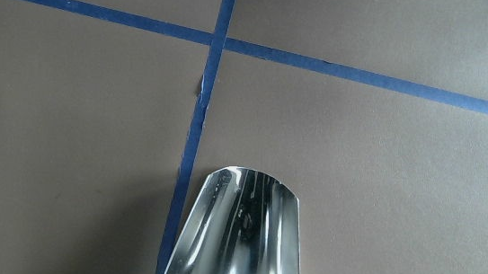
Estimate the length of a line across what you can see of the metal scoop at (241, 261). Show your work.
Actual size ≈ 9.2 cm
Endpoints: (169, 261), (298, 261)
Size in the image = 298 − 169 = 129 px
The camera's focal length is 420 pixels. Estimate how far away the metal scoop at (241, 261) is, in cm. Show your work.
Depth = focal length × actual size ÷ size in the image = 420 × 9.2 ÷ 129 = 30.0 cm
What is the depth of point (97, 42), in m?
0.328
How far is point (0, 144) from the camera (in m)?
0.325
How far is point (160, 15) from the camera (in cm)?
32.9
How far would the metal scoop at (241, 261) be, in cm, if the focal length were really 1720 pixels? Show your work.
Depth = focal length × actual size ÷ size in the image = 1720 × 9.2 ÷ 129 = 122.7 cm
